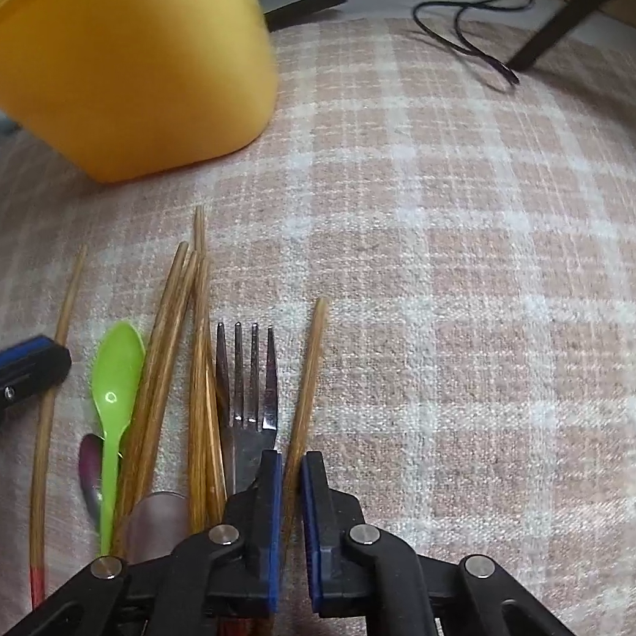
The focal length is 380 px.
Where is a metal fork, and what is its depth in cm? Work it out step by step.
Location: (245, 434)
Edge pixels: (218, 408), (277, 405)
Size in pixels = sqrt((277 - 218)**2 + (408 - 405)**2) = 59 px
Actual size ~ 2.1 cm
Distance = focal length * actual size / size in pixels = 380 * 2.1 / 59 = 13.5 cm
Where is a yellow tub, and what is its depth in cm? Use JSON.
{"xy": [164, 70], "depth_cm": 10.9}
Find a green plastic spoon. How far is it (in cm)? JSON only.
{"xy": [116, 371], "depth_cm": 13.8}
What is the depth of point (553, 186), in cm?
12.6
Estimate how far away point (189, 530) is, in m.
0.120
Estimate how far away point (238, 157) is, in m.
0.169
